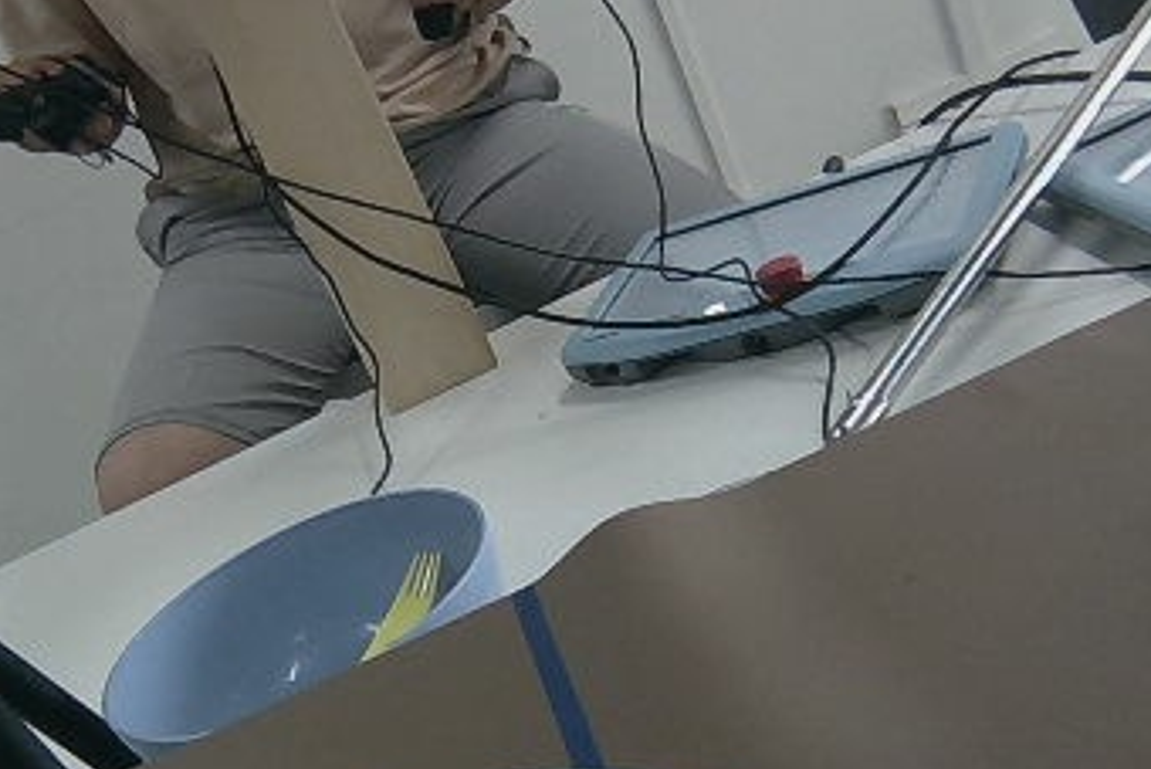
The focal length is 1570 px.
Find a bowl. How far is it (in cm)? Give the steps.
Position in the image: (279, 618)
Edges: (101, 702), (483, 519)
Size in the image = √((483 - 101)² + (702 - 519)²) = 424 px
Real size ≈ 19.5 cm
Distance from the camera = focal length × real size / size in the image = 1570 × 19.5 / 424 = 72.2 cm
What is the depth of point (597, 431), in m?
1.00
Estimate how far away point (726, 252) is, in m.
1.11
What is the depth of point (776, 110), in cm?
246.8
